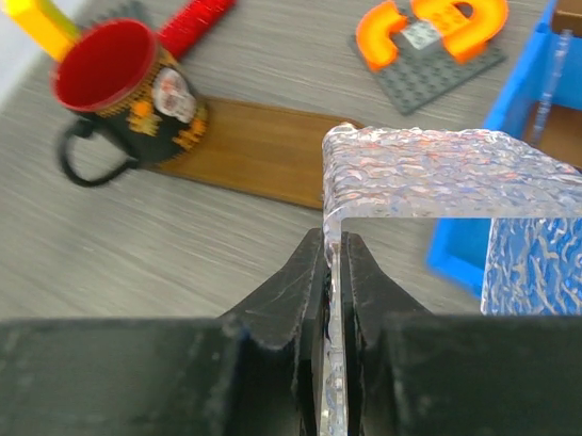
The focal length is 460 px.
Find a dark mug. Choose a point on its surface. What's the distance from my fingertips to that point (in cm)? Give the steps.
Where the fingertips would meet: at (331, 241), depth ≈ 14.9 cm
Dark mug: at (140, 126), depth ≈ 42.6 cm
Ahead = object depth - fingertip depth = 42.6 - 14.9 = 27.7 cm
Right of the fingertips ≈ -18.4 cm
Down from the fingertips ≈ -7.5 cm
Distance = √(ahead² + right² + down²) = √(27.7² + (-18.4)² + (-7.5)²) = 34.1 cm
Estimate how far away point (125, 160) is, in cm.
46.8
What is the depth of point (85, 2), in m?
0.687
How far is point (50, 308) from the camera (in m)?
0.478
